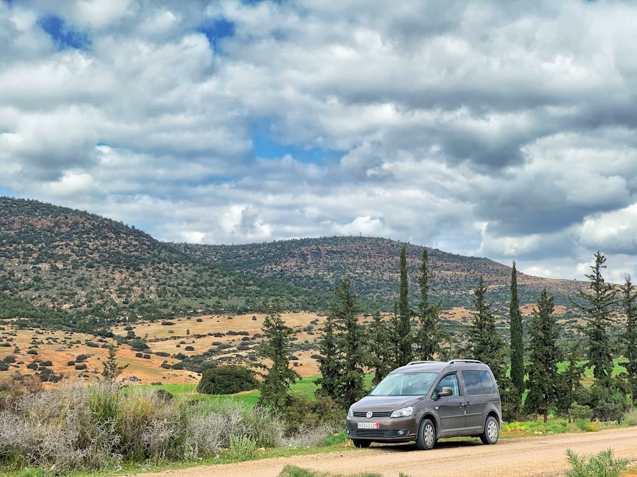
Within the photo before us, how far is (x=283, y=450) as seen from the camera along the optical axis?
15.8m

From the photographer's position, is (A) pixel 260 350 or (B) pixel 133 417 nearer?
(B) pixel 133 417

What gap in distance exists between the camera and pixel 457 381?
1631 cm

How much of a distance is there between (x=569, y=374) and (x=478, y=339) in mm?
7930

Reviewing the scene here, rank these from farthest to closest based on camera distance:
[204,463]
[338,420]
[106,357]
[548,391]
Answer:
1. [106,357]
2. [548,391]
3. [338,420]
4. [204,463]

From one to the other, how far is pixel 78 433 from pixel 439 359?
3627cm

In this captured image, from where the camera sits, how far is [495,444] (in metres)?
17.0

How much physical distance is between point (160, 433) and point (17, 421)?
3.23m

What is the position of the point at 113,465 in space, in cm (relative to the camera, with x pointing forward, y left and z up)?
(1317, 444, -493)

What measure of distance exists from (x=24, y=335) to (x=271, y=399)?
47777 mm

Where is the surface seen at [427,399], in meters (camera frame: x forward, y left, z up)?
(15.09, -2.69, -4.01)

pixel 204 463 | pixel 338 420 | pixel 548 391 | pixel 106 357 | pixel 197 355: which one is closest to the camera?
pixel 204 463

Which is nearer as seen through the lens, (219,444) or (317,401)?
(219,444)

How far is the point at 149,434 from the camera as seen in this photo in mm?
14008

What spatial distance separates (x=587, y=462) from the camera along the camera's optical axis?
12.0 metres

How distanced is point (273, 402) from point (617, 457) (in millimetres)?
22181

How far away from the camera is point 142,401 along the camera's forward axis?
14.4 m

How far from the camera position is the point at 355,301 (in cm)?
4094

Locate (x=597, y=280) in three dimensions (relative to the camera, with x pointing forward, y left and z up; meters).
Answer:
(50.25, -23.08, -3.45)

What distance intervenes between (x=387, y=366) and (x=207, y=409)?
27.0 m

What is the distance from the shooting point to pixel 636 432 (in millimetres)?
20500

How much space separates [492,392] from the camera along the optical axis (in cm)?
1733

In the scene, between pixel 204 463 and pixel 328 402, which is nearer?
pixel 204 463
